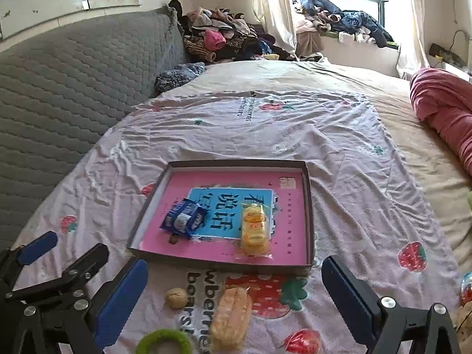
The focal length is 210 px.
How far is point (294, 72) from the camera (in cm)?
101.5
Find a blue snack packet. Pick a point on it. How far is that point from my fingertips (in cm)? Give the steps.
Where the fingertips would meet: pixel (237, 255), depth ≈ 12.9 cm
Blue snack packet: pixel (185, 217), depth ≈ 35.4 cm
Forward = object depth - fingertip depth = 35.4 - 12.9 = 22.5 cm
Right of the fingertips ≈ -8.8 cm
Down from the fingertips ≈ -0.1 cm
Total distance = √(forward² + right² + down²) = √(22.5² + (-8.8)² + (-0.1)²) = 24.2 cm
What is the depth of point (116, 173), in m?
0.52
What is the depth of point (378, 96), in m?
0.73
